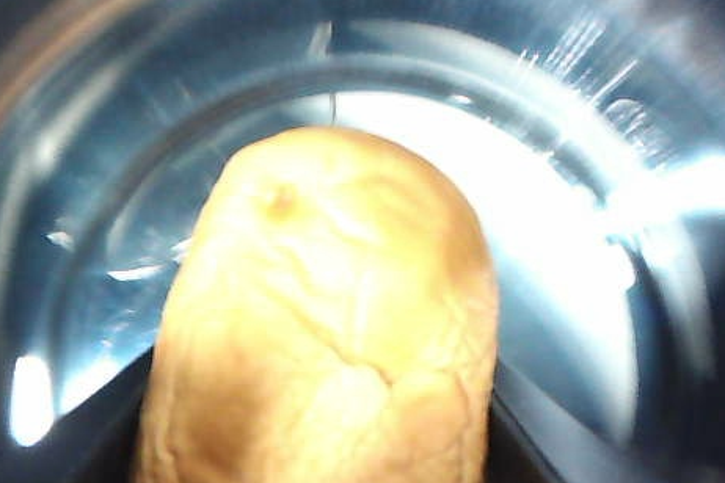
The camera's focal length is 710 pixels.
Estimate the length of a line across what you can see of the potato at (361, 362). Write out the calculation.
True size ≈ 4.5 cm
Edges: (159, 341), (491, 376)
Apparent size = √((491 - 159)² + (376 - 341)²) = 334 px
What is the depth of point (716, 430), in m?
0.137
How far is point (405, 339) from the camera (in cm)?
8.9
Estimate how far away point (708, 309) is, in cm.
13.9
